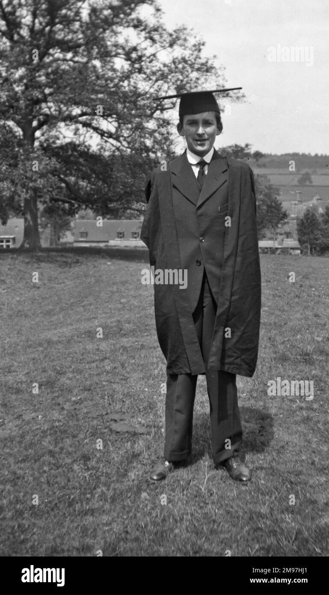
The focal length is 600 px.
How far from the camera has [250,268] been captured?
13.5ft

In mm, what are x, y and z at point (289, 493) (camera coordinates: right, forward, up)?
(833, 3996, -1305)

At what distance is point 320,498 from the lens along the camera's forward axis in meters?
3.93

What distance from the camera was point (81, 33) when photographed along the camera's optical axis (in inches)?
931

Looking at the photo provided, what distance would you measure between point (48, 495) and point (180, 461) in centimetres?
96

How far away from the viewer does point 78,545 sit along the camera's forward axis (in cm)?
340

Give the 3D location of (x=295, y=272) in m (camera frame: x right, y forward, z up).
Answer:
(4.09, 18.73, 0.80)

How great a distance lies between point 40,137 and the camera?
24656mm

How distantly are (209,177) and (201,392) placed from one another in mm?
3082

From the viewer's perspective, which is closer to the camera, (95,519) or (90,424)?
(95,519)

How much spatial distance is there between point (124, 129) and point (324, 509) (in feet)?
72.3

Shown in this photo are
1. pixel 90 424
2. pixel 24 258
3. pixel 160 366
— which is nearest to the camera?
pixel 90 424

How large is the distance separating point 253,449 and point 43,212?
88.1 ft

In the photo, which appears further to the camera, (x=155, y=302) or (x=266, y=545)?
(x=155, y=302)

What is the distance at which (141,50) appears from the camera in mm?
25000

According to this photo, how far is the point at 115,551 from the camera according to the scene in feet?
11.0

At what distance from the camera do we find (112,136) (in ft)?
82.9

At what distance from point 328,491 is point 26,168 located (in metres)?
18.5

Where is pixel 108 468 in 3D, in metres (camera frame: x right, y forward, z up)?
(-0.42, 4.50, -1.29)

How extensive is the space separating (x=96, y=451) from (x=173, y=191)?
2.20 meters

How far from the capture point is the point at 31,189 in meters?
21.3

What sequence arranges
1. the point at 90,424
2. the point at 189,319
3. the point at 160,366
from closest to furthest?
the point at 189,319, the point at 90,424, the point at 160,366
